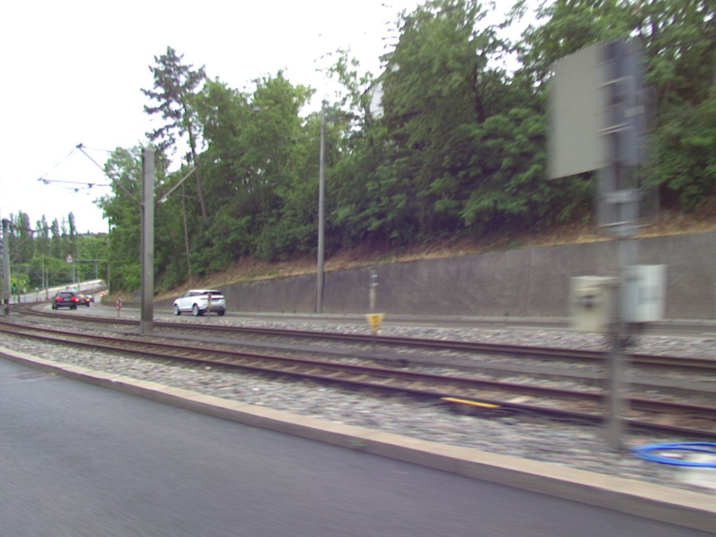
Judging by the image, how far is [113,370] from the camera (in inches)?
391

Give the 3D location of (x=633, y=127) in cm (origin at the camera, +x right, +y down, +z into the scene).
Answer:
(243, -120, 493)

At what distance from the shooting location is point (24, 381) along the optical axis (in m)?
9.70

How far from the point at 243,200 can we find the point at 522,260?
2434 centimetres

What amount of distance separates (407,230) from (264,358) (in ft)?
59.7

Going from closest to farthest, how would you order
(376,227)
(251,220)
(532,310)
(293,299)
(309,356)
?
(309,356) < (532,310) < (376,227) < (293,299) < (251,220)

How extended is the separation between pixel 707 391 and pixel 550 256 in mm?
15546

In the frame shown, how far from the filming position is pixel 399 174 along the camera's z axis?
96.5ft

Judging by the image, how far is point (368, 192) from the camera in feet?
109

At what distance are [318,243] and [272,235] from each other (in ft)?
13.4

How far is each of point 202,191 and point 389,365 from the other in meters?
40.7

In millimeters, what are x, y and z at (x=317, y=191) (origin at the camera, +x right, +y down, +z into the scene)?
(-2499, -4626, 34715)

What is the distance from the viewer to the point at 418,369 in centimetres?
1072

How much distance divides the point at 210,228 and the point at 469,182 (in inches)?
1042

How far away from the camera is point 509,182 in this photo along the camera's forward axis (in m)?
25.0

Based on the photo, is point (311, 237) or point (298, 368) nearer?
point (298, 368)

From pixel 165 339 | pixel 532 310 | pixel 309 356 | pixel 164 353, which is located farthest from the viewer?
pixel 532 310

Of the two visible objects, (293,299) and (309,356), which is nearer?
(309,356)

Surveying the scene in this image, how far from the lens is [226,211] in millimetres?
42168

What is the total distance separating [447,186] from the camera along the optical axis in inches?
1055

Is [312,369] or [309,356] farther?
[309,356]

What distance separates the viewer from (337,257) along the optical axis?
34.1 meters

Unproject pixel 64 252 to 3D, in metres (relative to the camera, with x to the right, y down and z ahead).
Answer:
(-38.30, -2.03, 73.62)
